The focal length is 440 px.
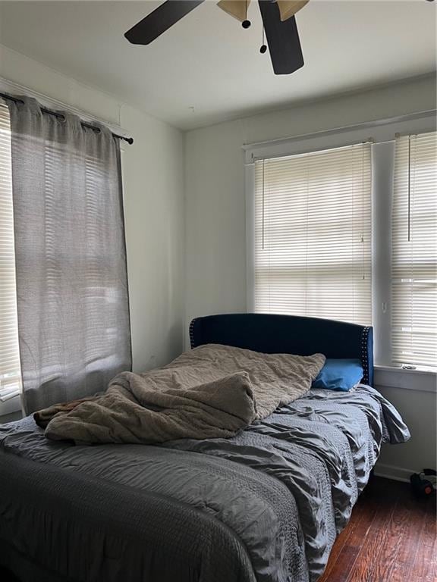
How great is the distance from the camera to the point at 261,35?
7.73 feet

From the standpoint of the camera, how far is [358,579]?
203cm

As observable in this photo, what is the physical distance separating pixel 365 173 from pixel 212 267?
56.9 inches

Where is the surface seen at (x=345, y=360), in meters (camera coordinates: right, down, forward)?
(0.86, 0.47, 2.98)

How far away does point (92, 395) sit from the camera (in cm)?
284

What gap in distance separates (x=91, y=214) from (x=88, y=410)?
1462 millimetres

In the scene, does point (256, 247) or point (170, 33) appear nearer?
point (170, 33)

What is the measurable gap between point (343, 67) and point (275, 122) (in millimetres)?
818

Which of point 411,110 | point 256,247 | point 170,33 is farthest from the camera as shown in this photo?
point 256,247

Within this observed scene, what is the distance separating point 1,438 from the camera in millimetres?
1920

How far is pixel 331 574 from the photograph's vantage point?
206 centimetres

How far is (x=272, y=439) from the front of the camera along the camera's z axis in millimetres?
1891

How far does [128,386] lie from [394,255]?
1.98m

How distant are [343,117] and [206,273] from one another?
1.65 m

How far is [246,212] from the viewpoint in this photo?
3.62 m

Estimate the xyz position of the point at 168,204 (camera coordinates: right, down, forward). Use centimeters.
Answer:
(-43, -75, 378)

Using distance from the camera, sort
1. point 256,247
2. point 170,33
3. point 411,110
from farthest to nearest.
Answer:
1. point 256,247
2. point 411,110
3. point 170,33

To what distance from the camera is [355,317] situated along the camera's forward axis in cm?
317

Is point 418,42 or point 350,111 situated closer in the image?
point 418,42

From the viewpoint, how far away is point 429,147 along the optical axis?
2.91 meters

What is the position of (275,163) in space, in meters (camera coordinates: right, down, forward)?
(0.45, -1.01, 3.49)

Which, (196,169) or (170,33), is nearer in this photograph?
(170,33)

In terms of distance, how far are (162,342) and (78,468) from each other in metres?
2.12
